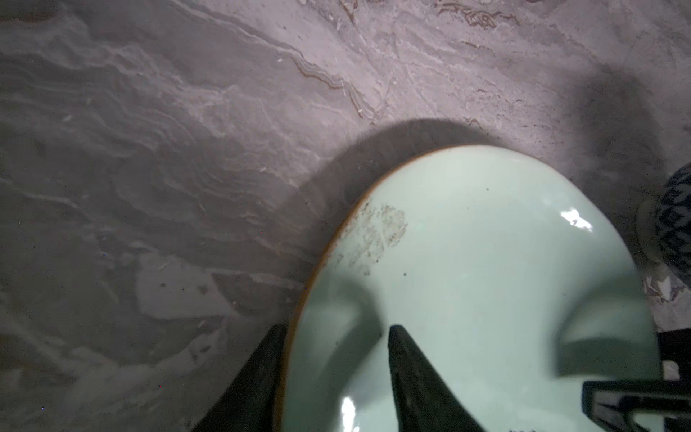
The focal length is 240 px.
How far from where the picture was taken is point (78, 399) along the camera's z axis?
0.235ft

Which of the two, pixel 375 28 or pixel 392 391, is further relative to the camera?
pixel 375 28

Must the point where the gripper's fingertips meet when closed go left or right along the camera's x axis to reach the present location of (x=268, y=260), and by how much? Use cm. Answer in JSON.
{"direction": "left", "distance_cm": 2.7}

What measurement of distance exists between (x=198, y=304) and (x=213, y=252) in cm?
1.7

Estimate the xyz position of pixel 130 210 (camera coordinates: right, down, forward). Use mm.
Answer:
(-70, 2, 80)

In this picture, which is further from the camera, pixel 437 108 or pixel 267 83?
pixel 437 108

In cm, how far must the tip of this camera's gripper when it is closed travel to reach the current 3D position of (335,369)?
0.9

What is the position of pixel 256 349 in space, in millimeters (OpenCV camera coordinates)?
(-30, 47, 85)

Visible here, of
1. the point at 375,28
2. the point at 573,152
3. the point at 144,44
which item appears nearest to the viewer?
the point at 144,44

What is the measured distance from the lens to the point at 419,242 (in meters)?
0.103

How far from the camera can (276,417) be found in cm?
7.6

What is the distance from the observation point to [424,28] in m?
0.129

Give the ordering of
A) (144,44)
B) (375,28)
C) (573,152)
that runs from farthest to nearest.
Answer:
1. (573,152)
2. (375,28)
3. (144,44)

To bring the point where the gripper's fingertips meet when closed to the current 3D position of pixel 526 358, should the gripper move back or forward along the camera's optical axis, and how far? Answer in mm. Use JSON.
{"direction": "forward", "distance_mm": 24}

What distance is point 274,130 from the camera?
0.098 meters

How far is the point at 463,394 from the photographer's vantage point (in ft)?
0.338

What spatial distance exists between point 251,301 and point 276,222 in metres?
0.028

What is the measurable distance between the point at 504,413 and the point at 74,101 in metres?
0.200

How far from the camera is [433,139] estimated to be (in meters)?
0.124

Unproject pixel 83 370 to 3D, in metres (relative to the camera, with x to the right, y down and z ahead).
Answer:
(-0.077, 0.047, 0.072)

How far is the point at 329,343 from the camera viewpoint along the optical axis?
86mm

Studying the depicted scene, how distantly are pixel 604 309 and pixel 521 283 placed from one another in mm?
62

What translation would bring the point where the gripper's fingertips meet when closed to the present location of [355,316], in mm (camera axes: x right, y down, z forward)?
(6, -12, -3)

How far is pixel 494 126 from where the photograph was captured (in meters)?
0.140

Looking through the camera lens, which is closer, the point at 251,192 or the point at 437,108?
the point at 251,192

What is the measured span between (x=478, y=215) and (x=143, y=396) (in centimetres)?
14.2
